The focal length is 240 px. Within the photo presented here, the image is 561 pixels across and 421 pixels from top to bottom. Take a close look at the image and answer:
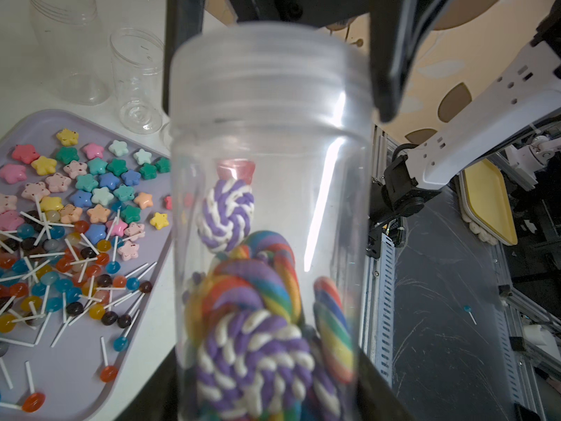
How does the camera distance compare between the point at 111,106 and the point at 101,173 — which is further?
the point at 111,106

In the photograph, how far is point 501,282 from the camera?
2.260 feet

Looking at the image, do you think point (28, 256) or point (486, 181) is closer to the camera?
point (28, 256)

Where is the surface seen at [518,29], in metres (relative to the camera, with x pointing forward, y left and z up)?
(0.492, -0.468, 0.336)

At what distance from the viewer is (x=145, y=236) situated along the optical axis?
0.995 ft

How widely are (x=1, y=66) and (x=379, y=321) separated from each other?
68.8 cm

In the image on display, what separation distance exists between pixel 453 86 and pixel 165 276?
2.400 feet

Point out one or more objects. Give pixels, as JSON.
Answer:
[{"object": "clear plastic jar", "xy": [270, 164]}]

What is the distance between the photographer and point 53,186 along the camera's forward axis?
26.6 centimetres

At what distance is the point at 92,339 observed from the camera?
9.53 inches

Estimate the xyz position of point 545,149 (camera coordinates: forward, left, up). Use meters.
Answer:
(1.013, -1.065, 0.232)

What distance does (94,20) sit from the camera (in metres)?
0.271

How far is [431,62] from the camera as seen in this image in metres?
0.568

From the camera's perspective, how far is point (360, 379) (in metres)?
0.066

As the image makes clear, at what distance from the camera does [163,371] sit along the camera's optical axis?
0.203 feet

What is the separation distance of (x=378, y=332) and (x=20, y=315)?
0.488m

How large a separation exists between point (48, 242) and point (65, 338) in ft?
0.321

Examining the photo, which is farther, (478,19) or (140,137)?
(478,19)
